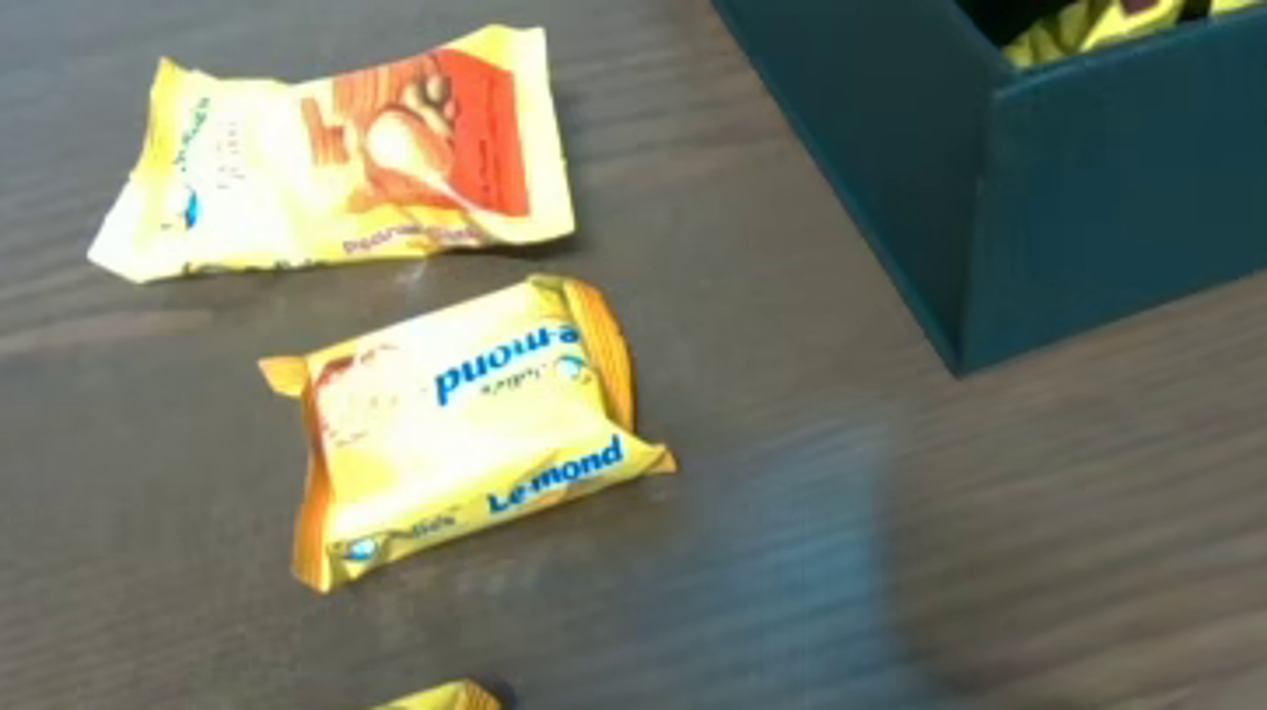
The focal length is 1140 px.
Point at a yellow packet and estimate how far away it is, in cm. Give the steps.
Position in the image: (463, 407)
Edge pixels: (308, 471), (629, 359)
Apparent size = √((629 - 308)² + (471 - 359)²) = 340 px
Actual size ≈ 7.2 cm
Depth = focal length · actual size / apparent size = 1140 · 7.2 / 340 = 24.1 cm
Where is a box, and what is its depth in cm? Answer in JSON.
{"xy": [1079, 187], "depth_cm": 22.5}
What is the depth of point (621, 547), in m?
0.24
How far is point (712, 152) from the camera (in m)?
0.32
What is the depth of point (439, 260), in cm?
29.7
